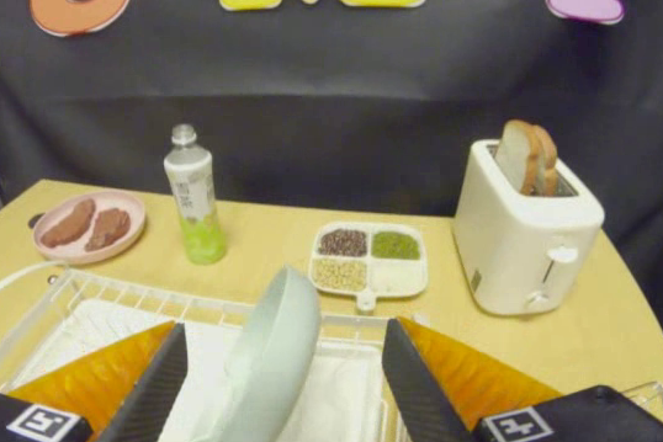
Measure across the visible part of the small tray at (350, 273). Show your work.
Actual size ≈ 16.3 cm
Opposite edges: (309, 266), (427, 266)
Apparent size = 427 - 309 = 118 px
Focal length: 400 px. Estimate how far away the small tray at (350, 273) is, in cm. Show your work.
Depth = focal length * actual size / apparent size = 400 * 16.3 / 118 = 55.3 cm
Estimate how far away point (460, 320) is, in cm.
43.1
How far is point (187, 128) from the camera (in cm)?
49.8
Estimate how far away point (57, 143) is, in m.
0.780
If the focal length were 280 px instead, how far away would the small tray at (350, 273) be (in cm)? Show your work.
Depth = focal length * actual size / apparent size = 280 * 16.3 / 118 = 38.7 cm
